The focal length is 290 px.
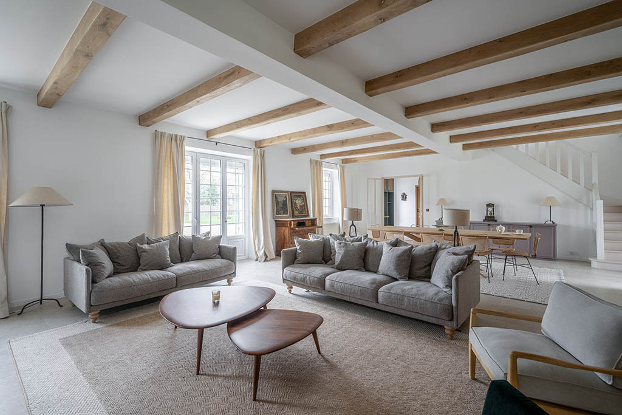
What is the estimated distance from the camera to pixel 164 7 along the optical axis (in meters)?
1.73

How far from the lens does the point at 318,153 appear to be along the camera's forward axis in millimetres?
8508

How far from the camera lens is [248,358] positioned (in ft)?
8.30

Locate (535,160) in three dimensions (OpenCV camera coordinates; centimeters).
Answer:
(544, -115, 707)

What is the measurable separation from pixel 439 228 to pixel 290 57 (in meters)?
5.08

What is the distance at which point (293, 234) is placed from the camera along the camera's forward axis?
712 cm

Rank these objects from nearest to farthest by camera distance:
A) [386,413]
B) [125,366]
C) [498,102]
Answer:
[386,413] < [125,366] < [498,102]

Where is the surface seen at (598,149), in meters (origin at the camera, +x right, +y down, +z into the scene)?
(6.91, -1.39, 7.00)

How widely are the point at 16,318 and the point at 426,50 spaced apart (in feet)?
17.5

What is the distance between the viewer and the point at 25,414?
186cm

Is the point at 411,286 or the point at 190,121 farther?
the point at 190,121

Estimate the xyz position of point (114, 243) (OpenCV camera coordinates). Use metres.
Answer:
(-2.66, 0.49, 3.95)

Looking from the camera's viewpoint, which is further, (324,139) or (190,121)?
(324,139)

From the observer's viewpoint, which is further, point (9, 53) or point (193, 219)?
point (193, 219)

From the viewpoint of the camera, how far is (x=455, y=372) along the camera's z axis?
90.4 inches

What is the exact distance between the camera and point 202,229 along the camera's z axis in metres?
6.05

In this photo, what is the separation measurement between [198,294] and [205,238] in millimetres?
1868

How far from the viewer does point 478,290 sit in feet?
11.1

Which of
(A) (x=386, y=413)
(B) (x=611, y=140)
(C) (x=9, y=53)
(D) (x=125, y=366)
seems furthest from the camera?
(B) (x=611, y=140)

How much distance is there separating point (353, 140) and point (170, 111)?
388 cm

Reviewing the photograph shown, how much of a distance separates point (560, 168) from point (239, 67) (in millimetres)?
7919

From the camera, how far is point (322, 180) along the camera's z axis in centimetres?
880

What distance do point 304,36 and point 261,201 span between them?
15.3 feet
